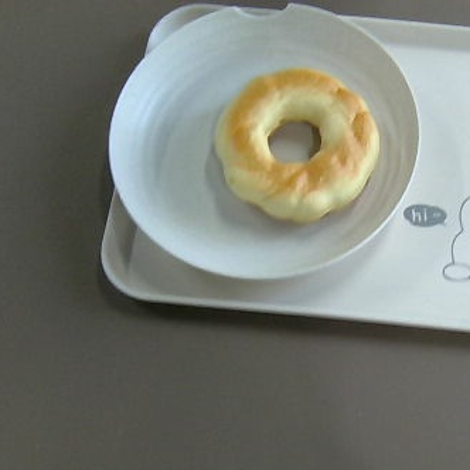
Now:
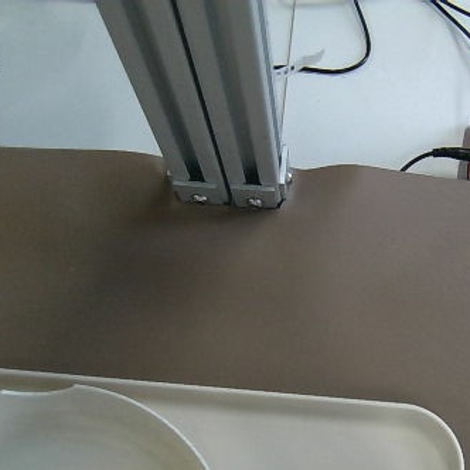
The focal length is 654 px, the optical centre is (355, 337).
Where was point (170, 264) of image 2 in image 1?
out of view
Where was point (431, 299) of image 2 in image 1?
out of view
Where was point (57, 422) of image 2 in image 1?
[270, 41]
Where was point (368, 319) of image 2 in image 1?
out of view
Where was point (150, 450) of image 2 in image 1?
[344, 57]
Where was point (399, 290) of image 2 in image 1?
out of view
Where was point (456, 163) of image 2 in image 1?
out of view
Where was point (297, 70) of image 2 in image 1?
out of view
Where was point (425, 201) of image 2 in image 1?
out of view
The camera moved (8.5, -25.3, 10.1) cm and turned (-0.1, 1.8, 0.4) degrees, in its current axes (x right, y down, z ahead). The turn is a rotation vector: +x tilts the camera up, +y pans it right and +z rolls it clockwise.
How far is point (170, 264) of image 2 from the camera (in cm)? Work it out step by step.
Same point in image 1: out of view, so can't triangulate
Estimated depth ≈ 39.6 cm
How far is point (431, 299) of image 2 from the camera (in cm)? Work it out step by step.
Same point in image 1: out of view, so can't triangulate
Estimated depth ≈ 39.7 cm
